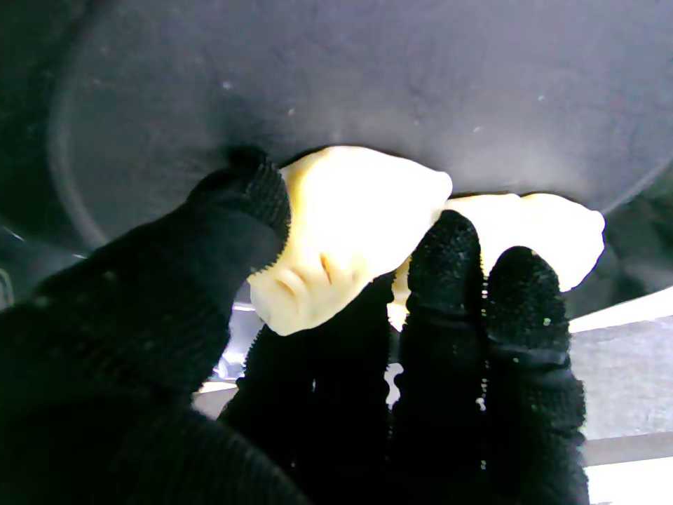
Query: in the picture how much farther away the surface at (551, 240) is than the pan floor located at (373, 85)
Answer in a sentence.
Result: The surface at (551, 240) sits deeper in the scene than the pan floor located at (373, 85), by 6.2 cm.
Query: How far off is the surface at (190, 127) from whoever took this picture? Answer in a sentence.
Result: From where the picture was taken, the surface at (190, 127) is about 8.0 cm away.
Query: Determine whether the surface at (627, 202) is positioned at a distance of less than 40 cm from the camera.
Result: Yes.
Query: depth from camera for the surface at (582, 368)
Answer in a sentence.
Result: The camera is separated from the surface at (582, 368) by 44.9 cm.
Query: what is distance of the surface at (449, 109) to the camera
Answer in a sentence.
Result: The distance from the camera to the surface at (449, 109) is 9.2 cm.
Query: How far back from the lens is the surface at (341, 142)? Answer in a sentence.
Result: The range from the camera to the surface at (341, 142) is 9.5 cm.
